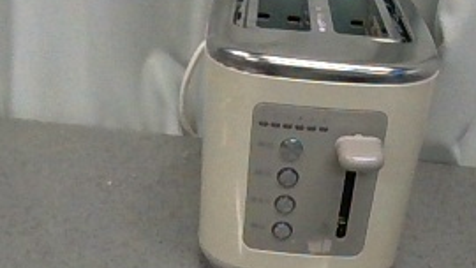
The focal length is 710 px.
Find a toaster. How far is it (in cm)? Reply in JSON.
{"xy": [319, 69], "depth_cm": 41.9}
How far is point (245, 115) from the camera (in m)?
0.438
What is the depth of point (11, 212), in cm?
60.4
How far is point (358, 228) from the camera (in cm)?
47.8
